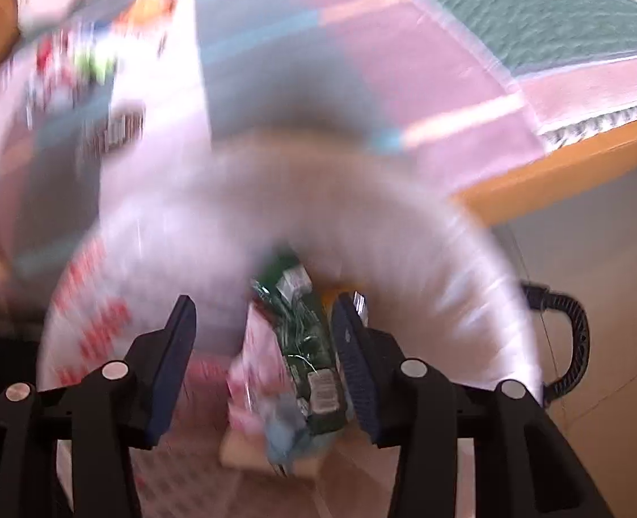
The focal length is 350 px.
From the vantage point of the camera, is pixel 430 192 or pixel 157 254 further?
pixel 157 254

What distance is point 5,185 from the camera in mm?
343

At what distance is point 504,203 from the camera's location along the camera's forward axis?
0.286 m

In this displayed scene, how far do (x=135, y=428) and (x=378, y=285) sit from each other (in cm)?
20.8

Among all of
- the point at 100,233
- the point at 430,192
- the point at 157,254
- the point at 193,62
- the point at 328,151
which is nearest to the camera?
the point at 430,192

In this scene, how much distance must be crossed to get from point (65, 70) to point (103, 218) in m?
0.245

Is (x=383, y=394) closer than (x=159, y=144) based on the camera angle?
Yes

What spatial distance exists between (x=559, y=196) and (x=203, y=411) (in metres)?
0.421

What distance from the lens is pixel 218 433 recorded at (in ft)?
0.924

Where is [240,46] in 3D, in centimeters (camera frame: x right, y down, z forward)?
(-8.5, -24.5, 34.2)

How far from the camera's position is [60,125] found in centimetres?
36.2

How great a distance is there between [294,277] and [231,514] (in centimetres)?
19.8

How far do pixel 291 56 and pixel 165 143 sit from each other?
0.160 metres

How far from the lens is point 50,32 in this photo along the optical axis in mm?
555

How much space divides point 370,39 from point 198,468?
1.433 feet

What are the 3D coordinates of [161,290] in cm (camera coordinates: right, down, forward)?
(-12.0, 2.7, 25.0)

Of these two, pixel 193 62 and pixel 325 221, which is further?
pixel 193 62

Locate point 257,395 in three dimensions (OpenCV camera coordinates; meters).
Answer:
(-0.047, 0.114, 0.270)

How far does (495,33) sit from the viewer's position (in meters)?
0.292

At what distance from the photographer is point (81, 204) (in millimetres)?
298

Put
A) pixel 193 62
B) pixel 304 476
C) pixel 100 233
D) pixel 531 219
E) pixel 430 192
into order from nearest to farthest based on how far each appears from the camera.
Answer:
pixel 430 192
pixel 100 233
pixel 304 476
pixel 193 62
pixel 531 219

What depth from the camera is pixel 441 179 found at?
256 millimetres

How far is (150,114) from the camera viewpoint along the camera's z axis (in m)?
0.325
